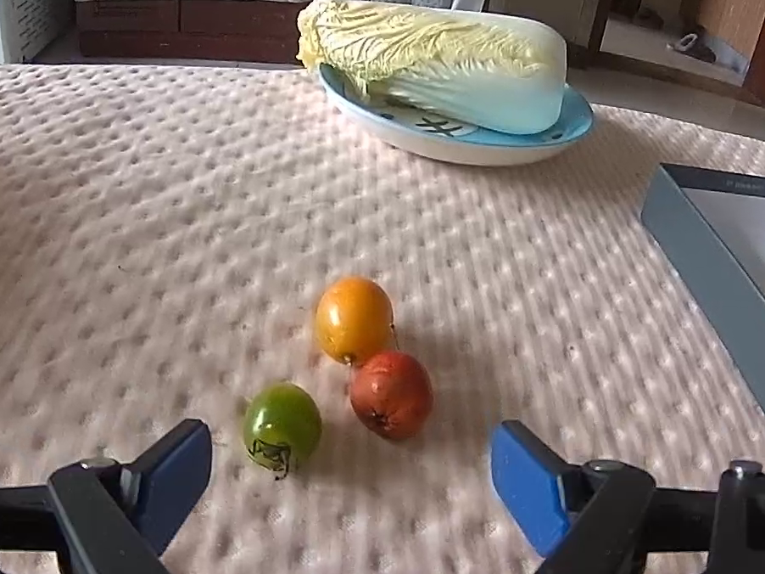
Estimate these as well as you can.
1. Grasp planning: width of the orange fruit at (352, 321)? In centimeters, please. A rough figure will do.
Roughly 3 cm
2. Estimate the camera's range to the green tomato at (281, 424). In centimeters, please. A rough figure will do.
Roughly 21 cm
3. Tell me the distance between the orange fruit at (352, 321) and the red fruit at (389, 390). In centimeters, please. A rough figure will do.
Roughly 4 cm
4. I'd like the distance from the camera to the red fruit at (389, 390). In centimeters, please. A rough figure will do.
Roughly 22 cm
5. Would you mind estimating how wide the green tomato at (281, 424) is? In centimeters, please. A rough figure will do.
Roughly 3 cm
